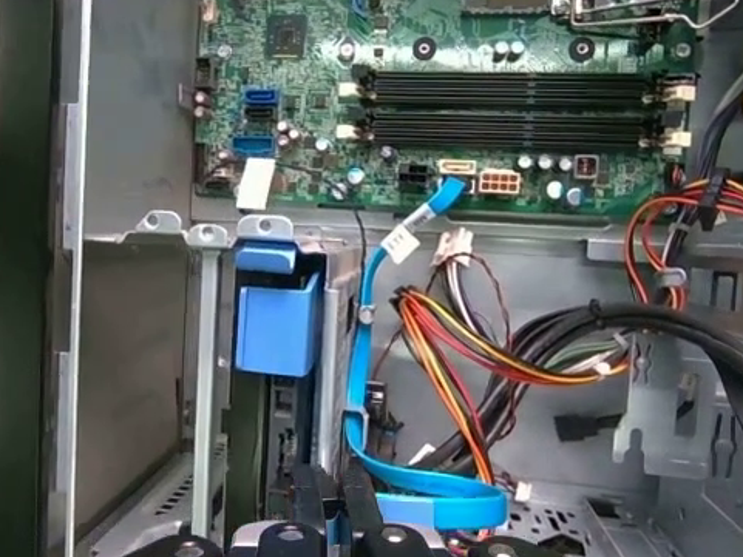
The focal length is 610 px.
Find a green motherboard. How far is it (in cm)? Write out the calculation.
Pixel: (388, 54)
Endpoints: (200, 50), (695, 50)
Span in pixels = 695 - 200 = 495 px
Real span ≈ 24.6 cm
Distance from the camera = focal length * real span / span in pixels = 610 * 24.6 / 495 = 30.3 cm
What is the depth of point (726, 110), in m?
0.275
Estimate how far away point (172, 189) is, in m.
0.320
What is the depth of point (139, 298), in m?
0.291
